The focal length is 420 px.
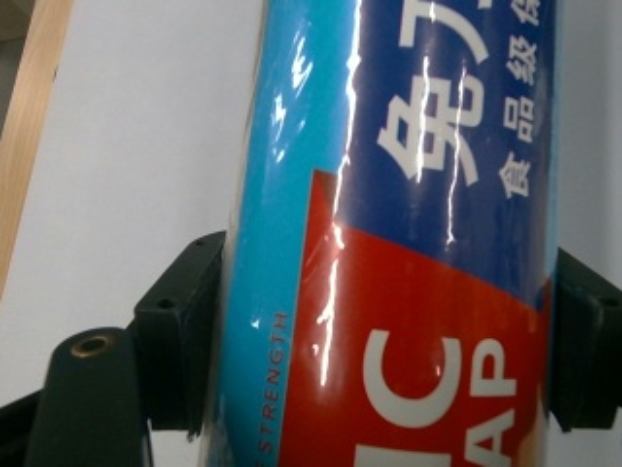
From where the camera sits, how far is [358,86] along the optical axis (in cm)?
6.5

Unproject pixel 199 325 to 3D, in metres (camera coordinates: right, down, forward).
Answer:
(-0.020, 0.017, 0.077)

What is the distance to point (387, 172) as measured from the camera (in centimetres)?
6.3

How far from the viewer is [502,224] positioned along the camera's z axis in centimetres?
6.5

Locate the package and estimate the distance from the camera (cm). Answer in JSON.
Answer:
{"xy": [397, 216], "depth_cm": 6.2}

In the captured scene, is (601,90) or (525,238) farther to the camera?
(601,90)

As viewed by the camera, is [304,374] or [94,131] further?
[94,131]

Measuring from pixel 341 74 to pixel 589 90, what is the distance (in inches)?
7.00

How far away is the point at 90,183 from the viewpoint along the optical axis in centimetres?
31.9

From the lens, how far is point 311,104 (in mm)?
68

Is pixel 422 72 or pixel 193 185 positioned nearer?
pixel 422 72

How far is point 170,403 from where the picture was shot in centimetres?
7.5

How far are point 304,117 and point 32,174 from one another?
36.6 cm

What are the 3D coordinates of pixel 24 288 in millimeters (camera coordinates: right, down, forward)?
(-221, 43, 329)

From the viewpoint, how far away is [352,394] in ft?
0.198

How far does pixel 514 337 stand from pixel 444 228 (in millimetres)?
21

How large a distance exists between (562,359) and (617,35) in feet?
0.604

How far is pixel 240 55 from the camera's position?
27.9cm
